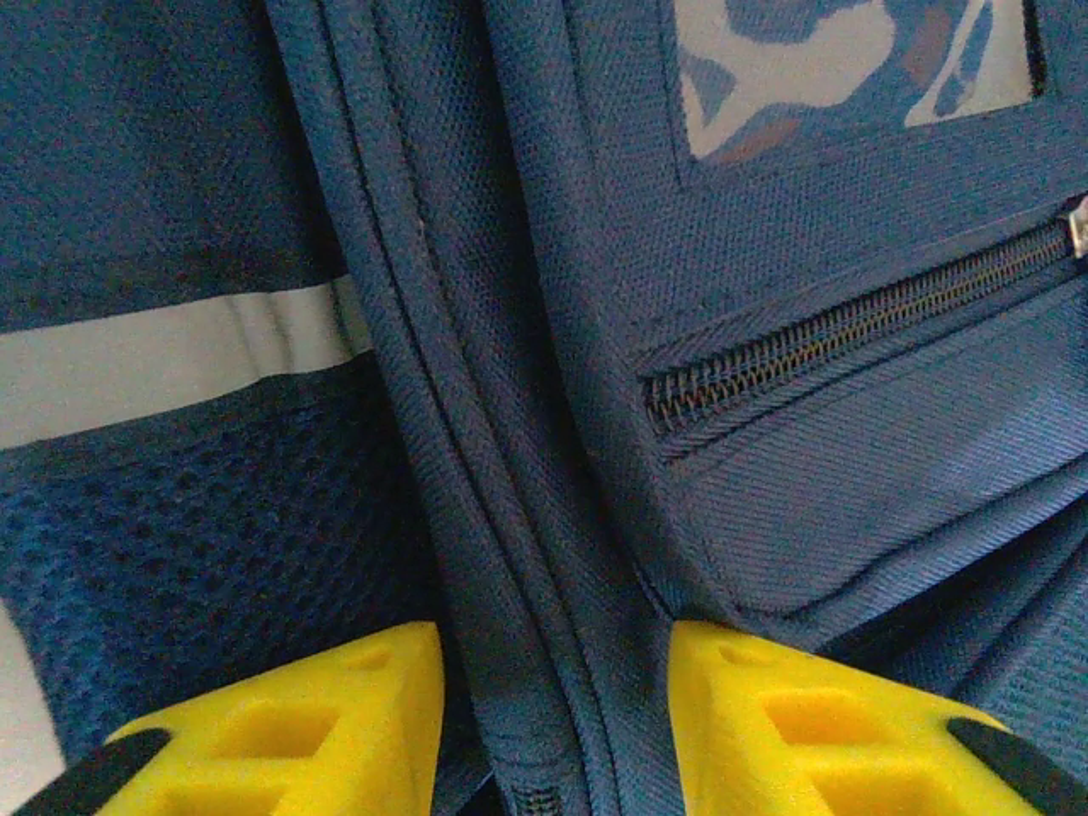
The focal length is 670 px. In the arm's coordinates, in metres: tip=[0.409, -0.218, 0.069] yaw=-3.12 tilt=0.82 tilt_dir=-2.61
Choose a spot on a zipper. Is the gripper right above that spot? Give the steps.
Zipper: pixel (685, 395)
Where the gripper would land: (556, 655)
Gap right in the image: about 0.013 m
Gap up in the image: about 0.037 m
Image right, in the arm's axes = (cos(yaw), sin(yaw)) = (cos(-3.12), sin(-3.12)) = (-1.000, -0.022)
Image up, in the arm's axes = (-sin(yaw), cos(yaw)) = (0.022, -1.000)
Move = gap right * image right + gap up * image up = 0.013 * (-1.000, -0.022) + 0.037 * (0.022, -1.000) = (-0.012, -0.037) m
Goal = tip + move = (0.409, -0.218) + (-0.012, -0.037) = (0.397, -0.255) m
Length of the move = sqrt((-0.012)^2 + (-0.037)^2) = 0.039 m
Lined up (within 0.02 m)? 0.039 >= 0.02, so no
